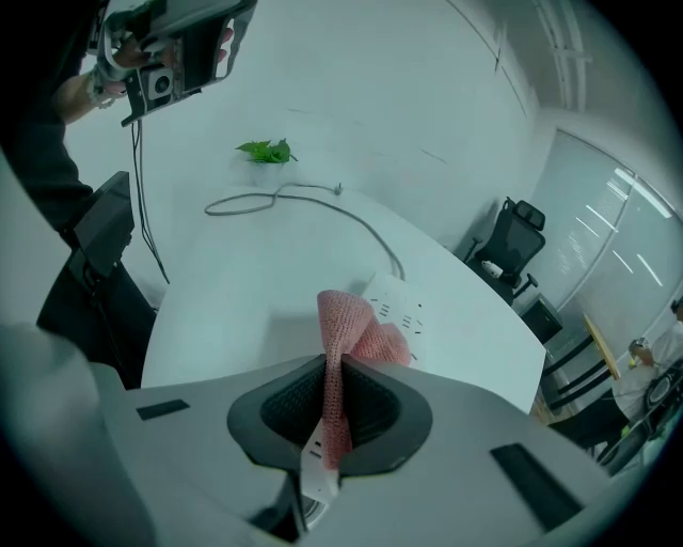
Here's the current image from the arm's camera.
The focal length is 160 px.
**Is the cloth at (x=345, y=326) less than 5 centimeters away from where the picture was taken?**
no

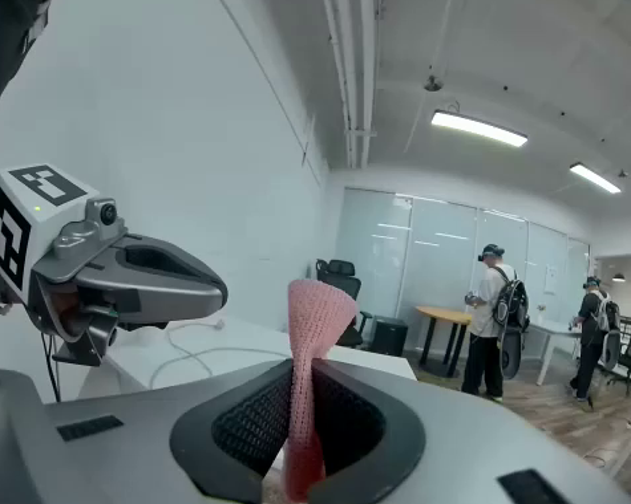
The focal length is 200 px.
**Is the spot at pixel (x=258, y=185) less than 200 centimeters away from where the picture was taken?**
yes

